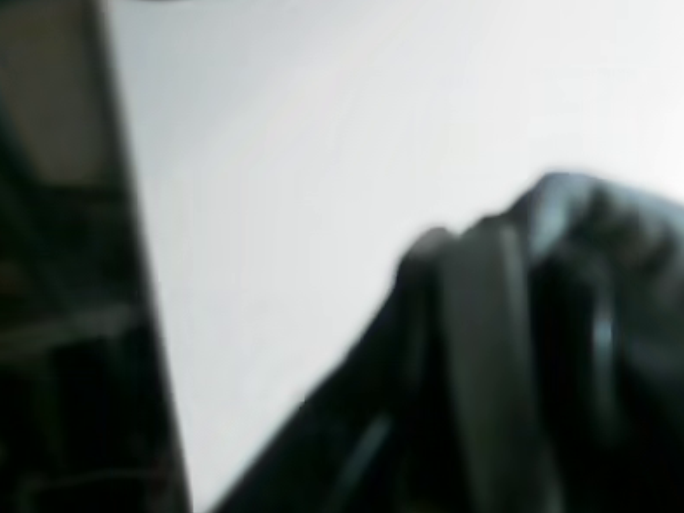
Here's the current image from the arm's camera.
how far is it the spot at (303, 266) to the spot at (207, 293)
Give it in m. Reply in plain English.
I'd say 0.032 metres.
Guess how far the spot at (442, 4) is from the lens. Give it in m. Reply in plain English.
Close to 0.396 metres.
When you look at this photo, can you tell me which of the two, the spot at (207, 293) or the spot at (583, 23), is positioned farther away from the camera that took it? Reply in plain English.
Probably the spot at (583, 23).
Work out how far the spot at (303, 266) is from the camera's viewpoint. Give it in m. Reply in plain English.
Around 0.329 metres.
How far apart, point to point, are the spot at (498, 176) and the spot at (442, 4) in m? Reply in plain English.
0.088 metres
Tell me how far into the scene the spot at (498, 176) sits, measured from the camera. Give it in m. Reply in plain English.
It's about 0.347 metres away.
